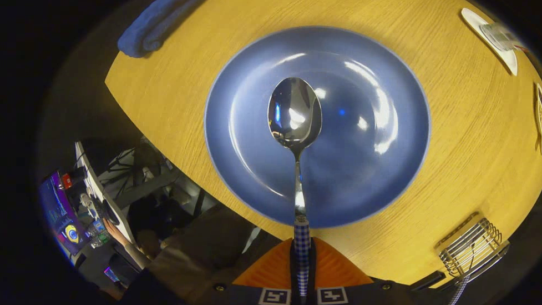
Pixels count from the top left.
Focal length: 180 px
Prompt: In this picture, how far from the camera is the plate at pixel x=366, y=195 (meters)?
Response: 0.152 m

Prompt: Depth reading at the spoon at pixel x=294, y=114 (meters)?
Response: 0.146 m

Prompt: Tell me how much more distant the spot at x=184, y=269 is than the spot at x=376, y=126. Use meters.
Response: 0.093 m

Prompt: How far would I have to move to get from the plate at pixel x=366, y=195 to the spoon at pixel x=294, y=114 in a straight line (meters)?
Response: 0.110 m

Prompt: Which sits in front relative to the camera, the spot at x=353, y=210 or the spot at x=351, y=276?
Response: The spot at x=351, y=276

Prompt: Give me the direct distance from the spot at x=184, y=269 to the spot at x=211, y=192. Use meters.
Response: 0.197 m

Prompt: Tell me how far into the scene the spot at x=439, y=217 sits, measured from the camera. Use meters.
Response: 0.142 m

